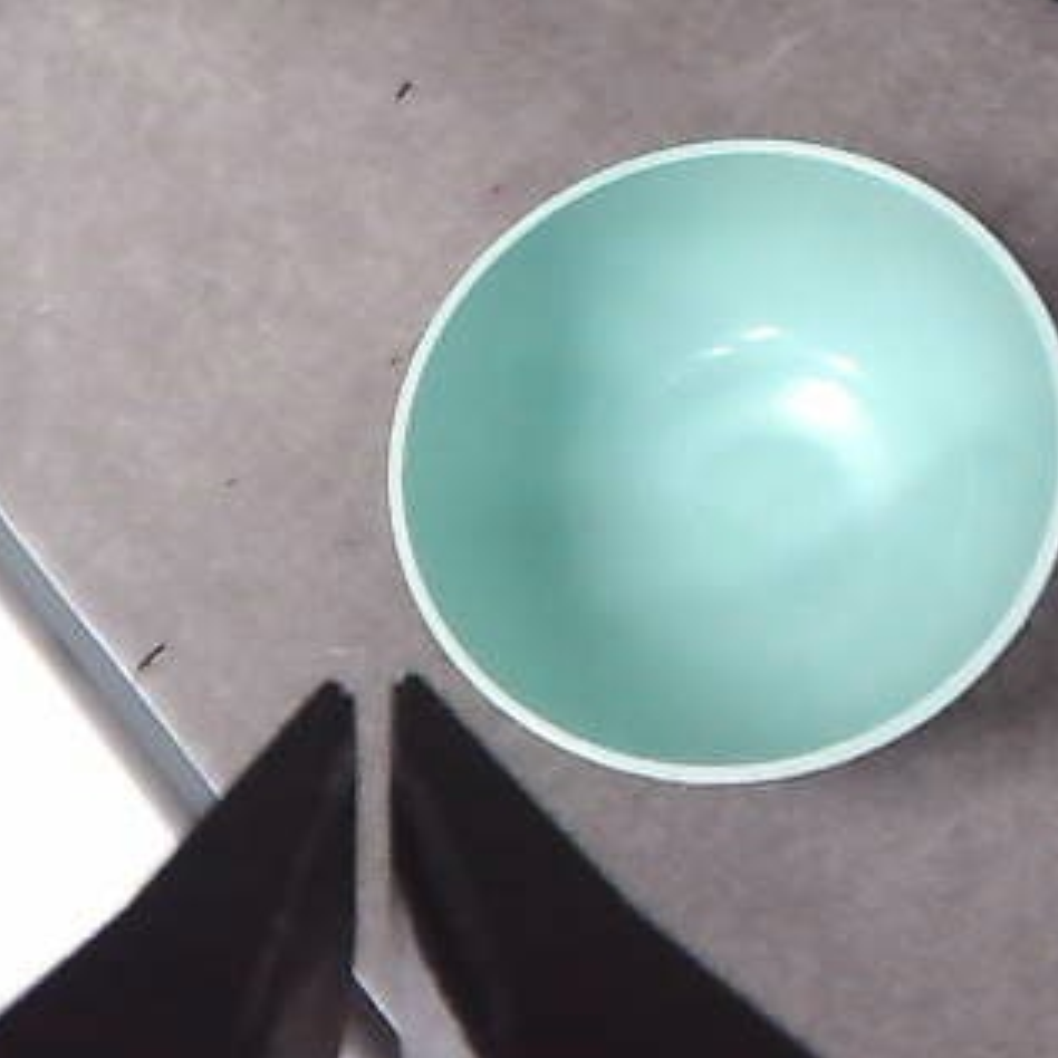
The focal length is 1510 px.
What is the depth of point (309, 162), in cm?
39.8
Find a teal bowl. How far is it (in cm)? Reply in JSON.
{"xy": [731, 457], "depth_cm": 32.4}
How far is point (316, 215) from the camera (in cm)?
39.0
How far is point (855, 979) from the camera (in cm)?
27.7
